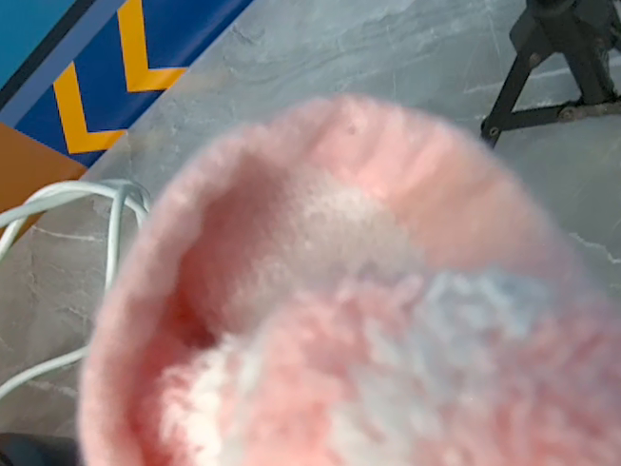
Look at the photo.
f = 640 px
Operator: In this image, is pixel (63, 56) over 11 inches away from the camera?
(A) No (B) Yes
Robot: (B) Yes
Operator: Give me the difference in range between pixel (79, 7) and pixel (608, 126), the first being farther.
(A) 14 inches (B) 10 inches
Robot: (B) 10 inches
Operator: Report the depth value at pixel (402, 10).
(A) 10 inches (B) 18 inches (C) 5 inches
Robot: (B) 18 inches
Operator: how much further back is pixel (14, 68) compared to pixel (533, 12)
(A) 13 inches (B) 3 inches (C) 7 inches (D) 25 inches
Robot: (A) 13 inches
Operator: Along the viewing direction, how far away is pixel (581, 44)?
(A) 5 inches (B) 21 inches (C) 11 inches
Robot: (C) 11 inches
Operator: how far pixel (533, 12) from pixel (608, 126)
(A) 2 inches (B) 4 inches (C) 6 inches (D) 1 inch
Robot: (B) 4 inches
